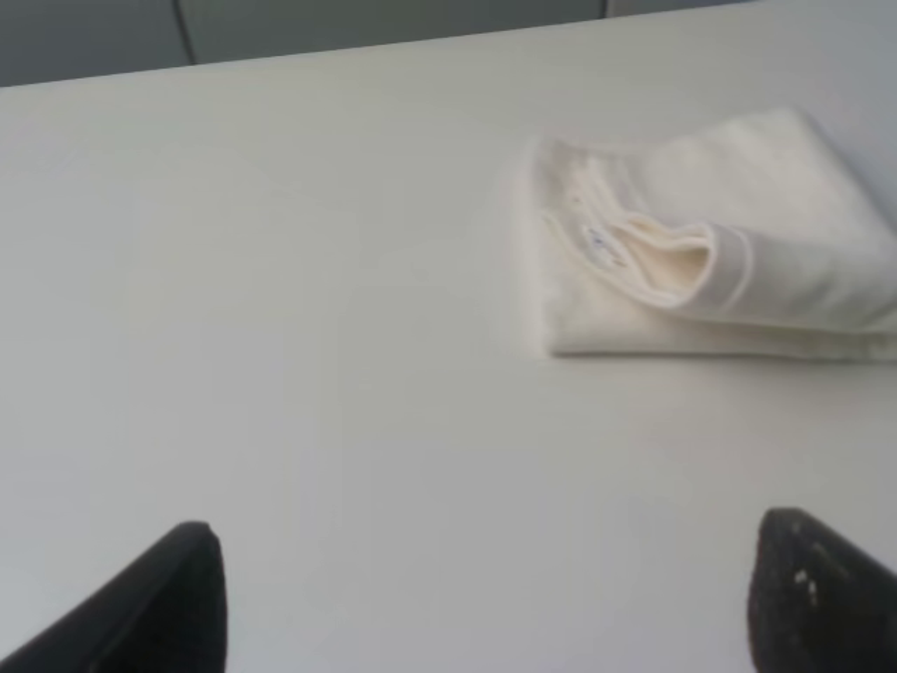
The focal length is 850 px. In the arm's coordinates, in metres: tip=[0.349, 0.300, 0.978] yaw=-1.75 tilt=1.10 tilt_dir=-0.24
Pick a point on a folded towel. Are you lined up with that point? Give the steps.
Folded towel: pixel (715, 232)
Going straight down, the gripper lands: below the image
Offset right in the image ~ 0.143 m
Offset up in the image ~ 0.245 m
Image right, in the arm's axes = (cos(yaw), sin(yaw)) = (cos(-1.75), sin(-1.75)) = (-0.178, -0.984)
Image up, in the arm's axes = (-sin(yaw), cos(yaw)) = (0.984, -0.178)
Move = offset right * image right + offset up * image up = 0.143 * (-0.178, -0.984) + 0.245 * (0.984, -0.178) = (0.216, -0.184) m
New position = tip + move = (0.349, 0.300) + (0.216, -0.184) = (0.565, 0.116) m
Length of the move = sqrt(0.216**2 + (-0.184)**2) = 0.284 m
Lined up (within 0.02 m)? 0.284 >= 0.02, so no
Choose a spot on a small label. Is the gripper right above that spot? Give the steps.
Small label: pixel (600, 244)
Going straight down, the gripper lands: below the image
Offset right in the image ~ 0.109 m
Offset up in the image ~ 0.300 m
Image right, in the arm's axes = (cos(yaw), sin(yaw)) = (cos(-1.75), sin(-1.75)) = (-0.178, -0.984)
Image up, in the arm's axes = (-sin(yaw), cos(yaw)) = (0.984, -0.178)
Move = offset right * image right + offset up * image up = 0.109 * (-0.178, -0.984) + 0.300 * (0.984, -0.178) = (0.276, -0.161) m
New position = tip + move = (0.349, 0.300) + (0.276, -0.161) = (0.625, 0.139) m
Length of the move = sqrt(0.276**2 + (-0.161)**2) = 0.320 m
Lined up (within 0.02 m)? 0.320 >= 0.02, so no
